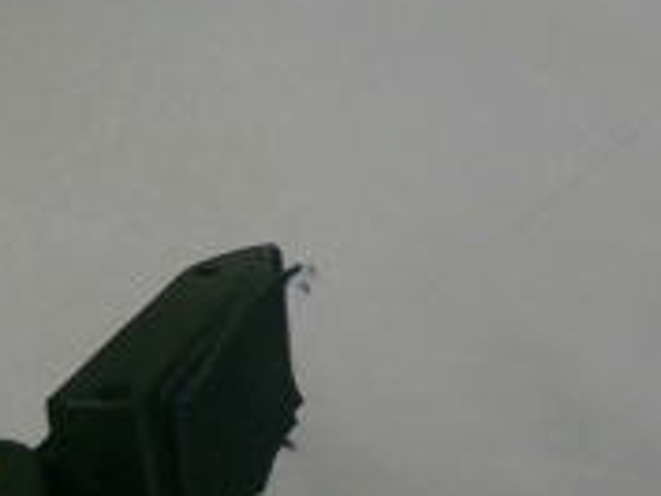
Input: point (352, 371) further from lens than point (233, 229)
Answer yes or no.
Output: No.
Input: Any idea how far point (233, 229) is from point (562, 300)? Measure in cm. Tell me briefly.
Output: The Euclidean distance from point (233, 229) to point (562, 300) measures 8.1 centimetres.
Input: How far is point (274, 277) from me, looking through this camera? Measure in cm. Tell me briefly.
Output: The range from the camera to point (274, 277) is 9.6 centimetres.
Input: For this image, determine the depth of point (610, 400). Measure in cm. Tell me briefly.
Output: The depth of point (610, 400) is 17.0 centimetres.
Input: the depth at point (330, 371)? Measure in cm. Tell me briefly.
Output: From where the picture was taken, point (330, 371) is about 17.4 centimetres away.
